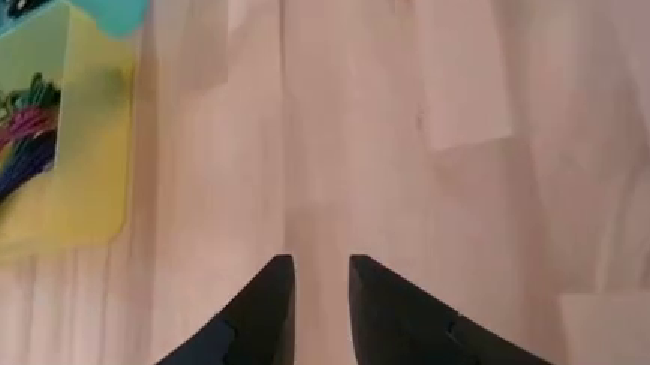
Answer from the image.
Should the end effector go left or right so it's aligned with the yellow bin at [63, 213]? From what I can see, left.
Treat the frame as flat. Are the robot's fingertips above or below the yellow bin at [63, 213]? In the frame, the robot's fingertips are below the yellow bin at [63, 213].
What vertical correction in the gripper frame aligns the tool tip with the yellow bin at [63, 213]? Move the gripper 0.066m down.
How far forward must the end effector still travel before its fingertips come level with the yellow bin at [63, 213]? Around 0.205m forward.
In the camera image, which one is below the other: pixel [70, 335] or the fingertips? In the camera image, pixel [70, 335] is below the fingertips.
